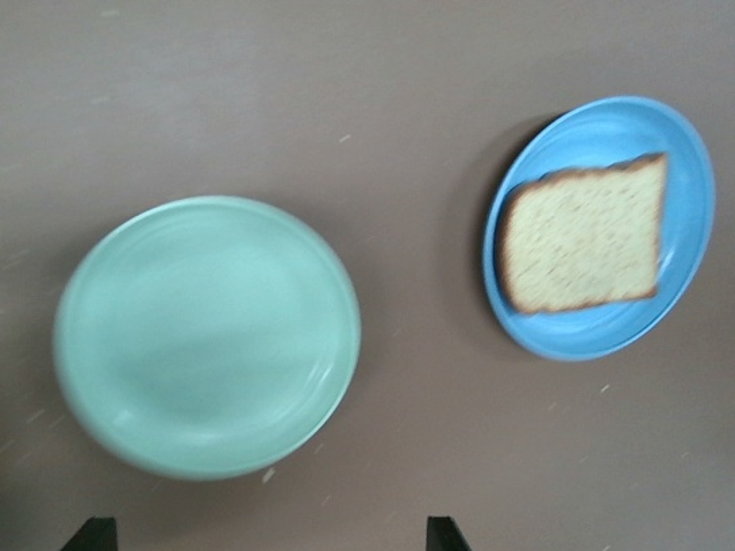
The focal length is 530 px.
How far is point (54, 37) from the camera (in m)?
0.303
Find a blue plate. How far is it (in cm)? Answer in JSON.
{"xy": [616, 128], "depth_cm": 39.0}
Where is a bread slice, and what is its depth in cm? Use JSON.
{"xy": [580, 228], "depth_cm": 39.1}
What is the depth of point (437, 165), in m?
0.377
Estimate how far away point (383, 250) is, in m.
0.387
